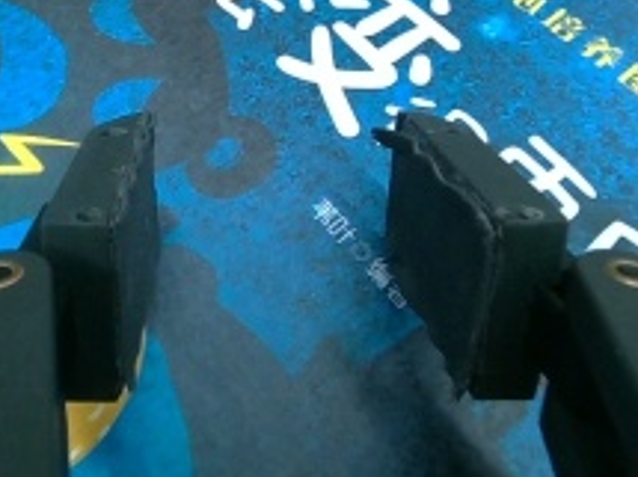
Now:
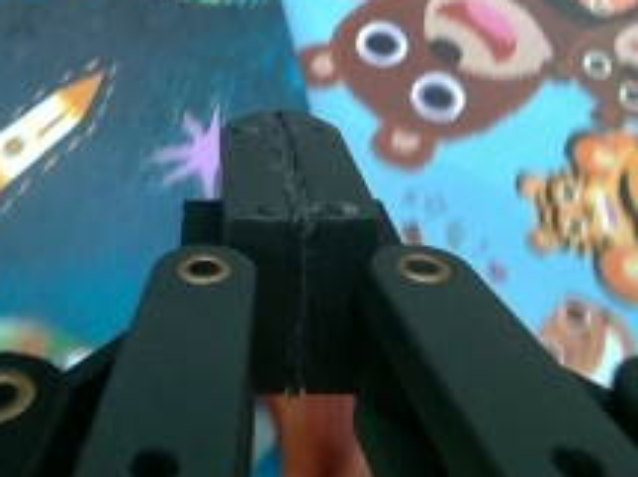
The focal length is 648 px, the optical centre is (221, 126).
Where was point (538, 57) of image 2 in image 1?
out of view
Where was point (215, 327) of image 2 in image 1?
on the gripper
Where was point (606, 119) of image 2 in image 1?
out of view
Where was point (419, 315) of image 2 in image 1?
on the gripper
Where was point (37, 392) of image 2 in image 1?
on the gripper
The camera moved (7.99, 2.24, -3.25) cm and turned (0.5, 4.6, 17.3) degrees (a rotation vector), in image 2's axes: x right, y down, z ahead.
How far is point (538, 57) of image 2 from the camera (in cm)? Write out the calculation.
In image 1: out of view, so can't triangulate
Estimated depth: about 14.2 cm
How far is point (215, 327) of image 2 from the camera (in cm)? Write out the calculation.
In image 1: it moves with the camera, so can't triangulate
Estimated depth: about 5.8 cm
